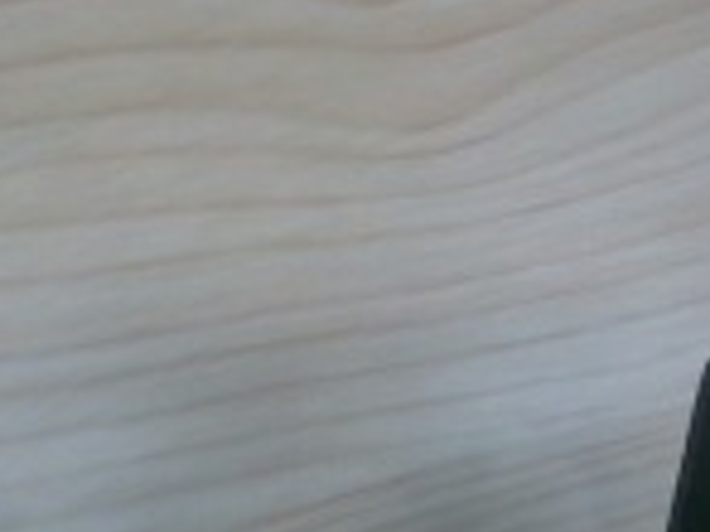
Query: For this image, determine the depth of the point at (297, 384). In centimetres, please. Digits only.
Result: 12.6
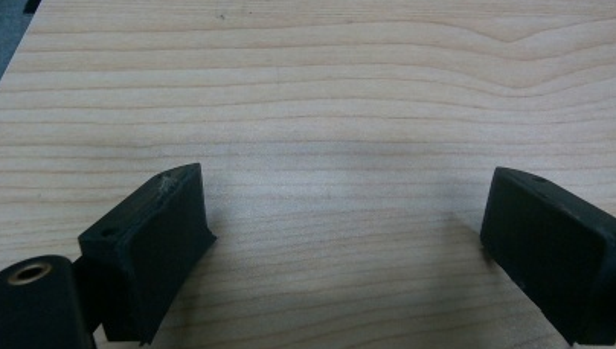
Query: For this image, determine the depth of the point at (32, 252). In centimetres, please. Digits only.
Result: 10.1
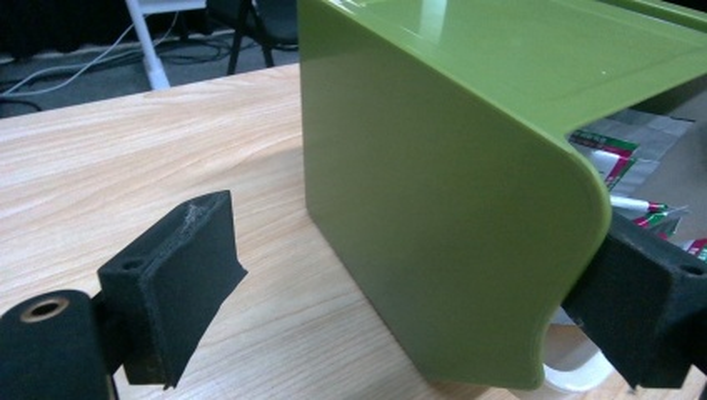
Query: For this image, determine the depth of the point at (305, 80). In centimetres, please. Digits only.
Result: 16.2
